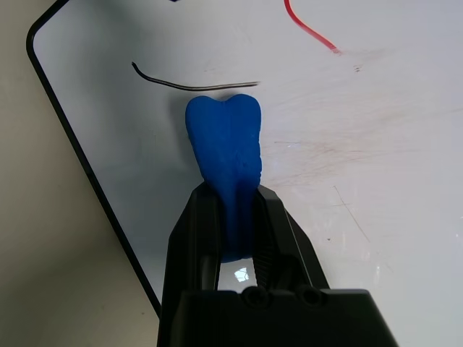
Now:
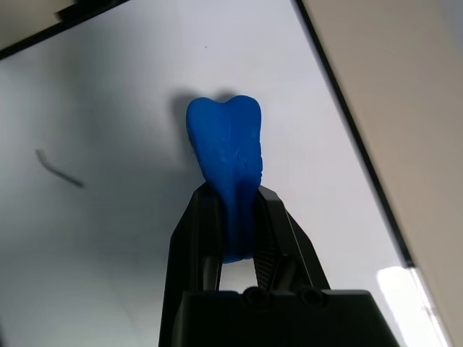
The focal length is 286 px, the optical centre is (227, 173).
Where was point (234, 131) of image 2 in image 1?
moved
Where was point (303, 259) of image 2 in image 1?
on the gripper
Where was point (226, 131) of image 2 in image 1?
moved
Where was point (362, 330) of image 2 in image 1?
on the gripper
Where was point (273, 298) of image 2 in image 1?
on the gripper
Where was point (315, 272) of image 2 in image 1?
on the gripper
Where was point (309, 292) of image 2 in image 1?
on the gripper
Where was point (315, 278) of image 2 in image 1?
on the gripper
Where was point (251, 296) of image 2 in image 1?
on the gripper
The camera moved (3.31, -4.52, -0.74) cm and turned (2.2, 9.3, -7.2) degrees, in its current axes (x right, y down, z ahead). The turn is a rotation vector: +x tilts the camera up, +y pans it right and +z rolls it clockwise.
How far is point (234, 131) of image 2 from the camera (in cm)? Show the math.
In image 1: it moved, so can't triangulate
Estimated depth ~ 12.7 cm
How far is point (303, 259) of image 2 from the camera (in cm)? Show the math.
In image 1: it moves with the camera, so can't triangulate
Estimated depth ~ 8.3 cm
